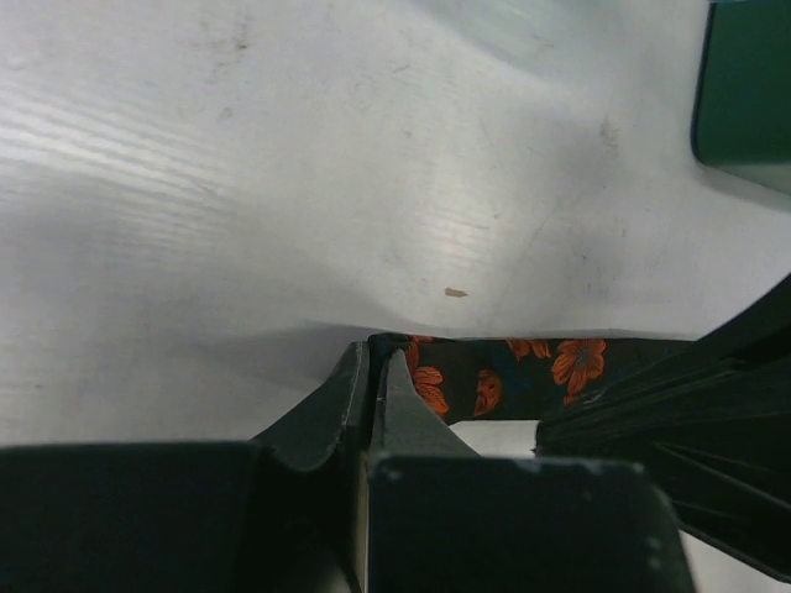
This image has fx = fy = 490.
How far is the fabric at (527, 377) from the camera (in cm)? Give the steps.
Physical span ≈ 4.0 cm
Opposite edges: (526, 419), (528, 339)
Apparent span = √((528 - 526)² + (419 - 339)²) = 80 px
Distance from the camera = focal length · physical span / apparent span = 490 · 4.0 / 80 = 24.5 cm
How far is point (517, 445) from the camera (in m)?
0.250
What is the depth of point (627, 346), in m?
0.276
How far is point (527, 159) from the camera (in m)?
0.225
